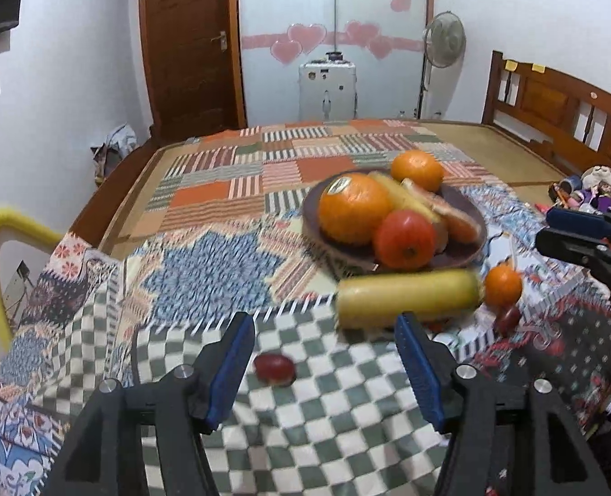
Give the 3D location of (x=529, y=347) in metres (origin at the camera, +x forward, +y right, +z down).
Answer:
(0.156, 0.175, 0.080)

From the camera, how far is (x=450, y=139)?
1.07 metres

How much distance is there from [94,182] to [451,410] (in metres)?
1.98

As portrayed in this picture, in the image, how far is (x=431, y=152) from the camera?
0.94 meters

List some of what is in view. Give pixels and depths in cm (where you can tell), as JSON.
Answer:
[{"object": "wooden headboard", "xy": [565, 104]}, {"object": "red tomato", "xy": [405, 239], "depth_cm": 18.8}, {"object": "red grape", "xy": [509, 318], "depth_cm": 16.6}, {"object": "loose yellow banana", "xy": [407, 297], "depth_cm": 17.7}, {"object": "brown plate", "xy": [459, 255], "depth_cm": 22.1}]

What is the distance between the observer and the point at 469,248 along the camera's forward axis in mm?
224

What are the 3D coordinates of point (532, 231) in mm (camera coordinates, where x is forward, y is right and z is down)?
(269, 289, -21)

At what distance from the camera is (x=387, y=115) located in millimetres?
2051

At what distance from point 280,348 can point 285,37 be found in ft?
6.92

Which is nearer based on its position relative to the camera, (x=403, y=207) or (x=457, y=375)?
(x=457, y=375)

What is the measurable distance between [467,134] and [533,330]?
136.0 centimetres

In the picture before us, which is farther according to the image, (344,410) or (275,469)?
(344,410)

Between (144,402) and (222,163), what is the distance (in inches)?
37.48

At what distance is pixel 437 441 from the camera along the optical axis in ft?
0.40

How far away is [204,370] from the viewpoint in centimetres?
7.8

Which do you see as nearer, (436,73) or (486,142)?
(486,142)

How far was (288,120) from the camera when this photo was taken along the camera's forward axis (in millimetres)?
1996

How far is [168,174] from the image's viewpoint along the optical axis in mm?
894
